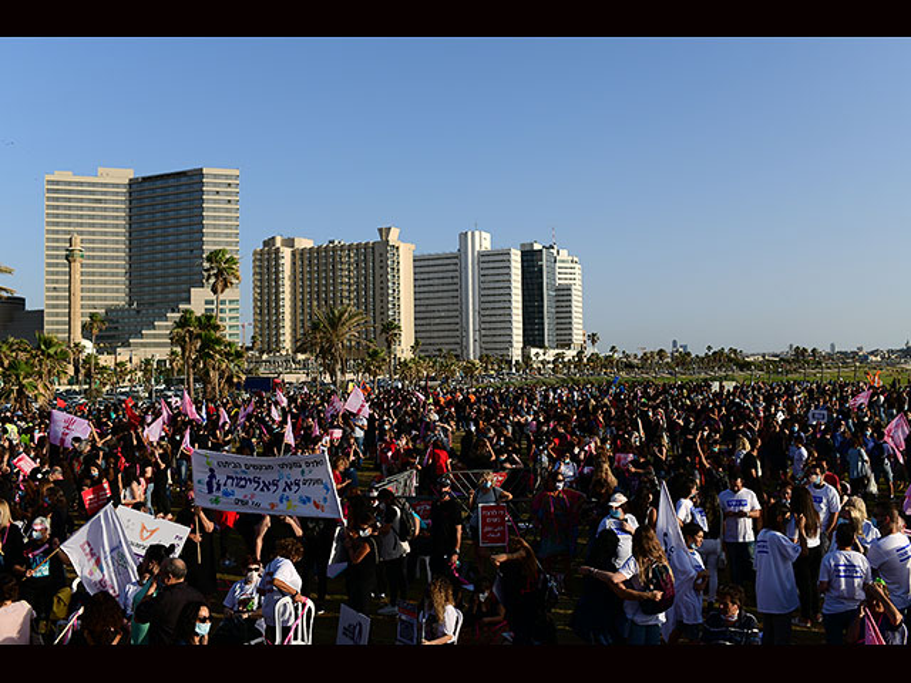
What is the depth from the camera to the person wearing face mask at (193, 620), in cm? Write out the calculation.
Opposite edges: (193, 601), (193, 645)
True span across the view ≈ 32.8 cm
Span in pixels = 645 - 601 = 44 px
Focal length ≈ 740 px
Distance from the camera = focal length · true span / span in pixels = 740 · 32.8 / 44 = 551.6 cm
